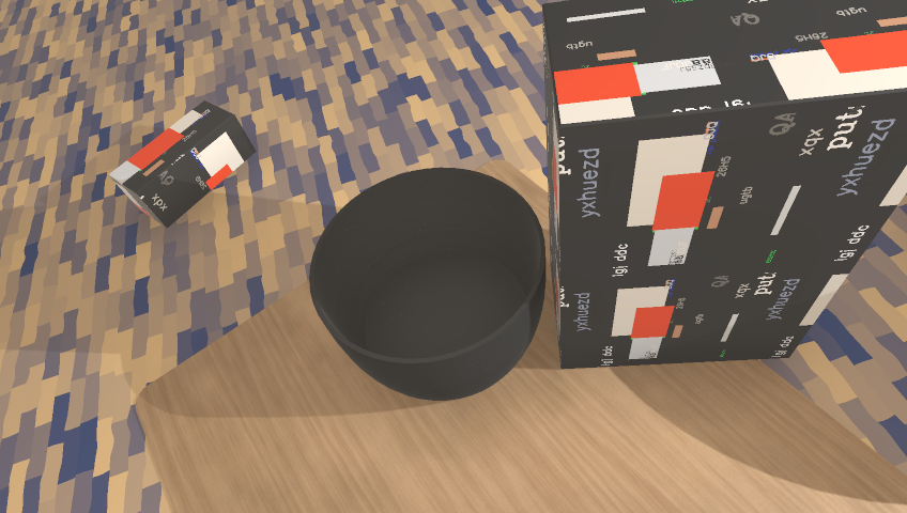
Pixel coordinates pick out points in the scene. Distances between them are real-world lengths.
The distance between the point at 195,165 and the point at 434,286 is 8.9 inches.
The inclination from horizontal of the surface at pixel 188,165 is 90 deg.
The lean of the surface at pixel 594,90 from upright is 90 deg.
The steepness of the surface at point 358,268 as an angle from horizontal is 81 deg.
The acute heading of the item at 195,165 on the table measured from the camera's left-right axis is 53 deg.
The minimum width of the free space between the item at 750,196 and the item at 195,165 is 11.0 inches.
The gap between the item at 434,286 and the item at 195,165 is 7.1 inches.
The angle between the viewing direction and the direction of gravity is 37 deg.
